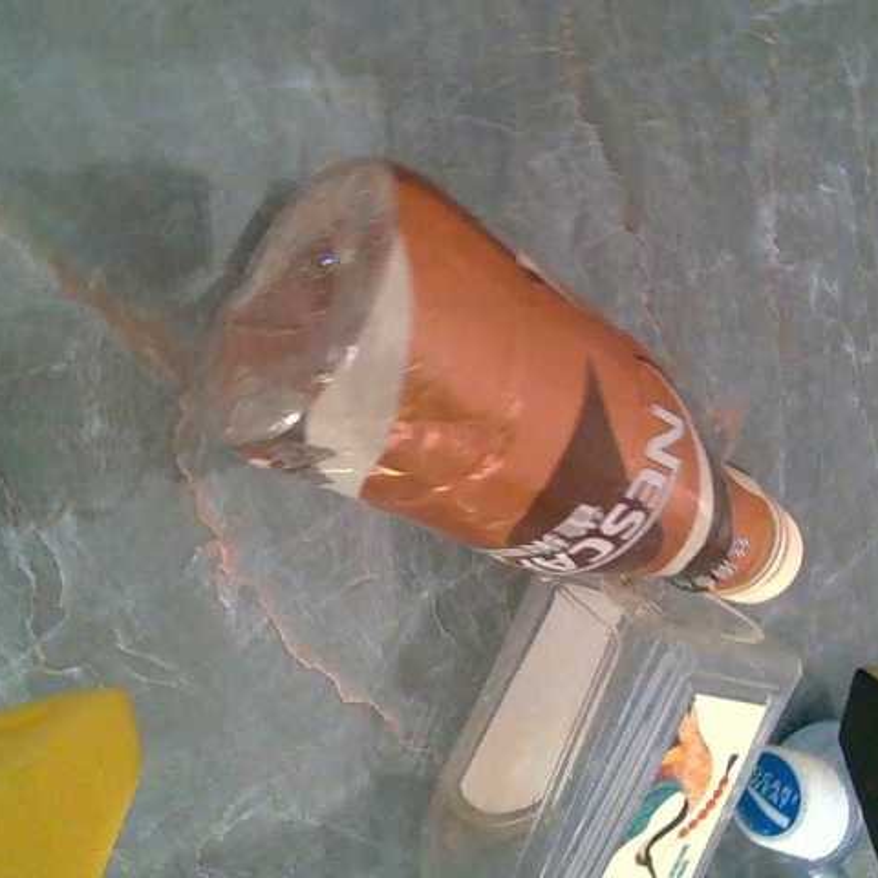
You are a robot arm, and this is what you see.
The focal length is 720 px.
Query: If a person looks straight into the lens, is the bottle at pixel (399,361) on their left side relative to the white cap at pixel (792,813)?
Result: no
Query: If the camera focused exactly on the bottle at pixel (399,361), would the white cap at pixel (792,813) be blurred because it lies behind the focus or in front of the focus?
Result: behind the focus
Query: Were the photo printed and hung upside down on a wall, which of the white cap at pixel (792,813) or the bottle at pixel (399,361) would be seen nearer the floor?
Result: the bottle
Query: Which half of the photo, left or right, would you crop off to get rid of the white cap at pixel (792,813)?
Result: right
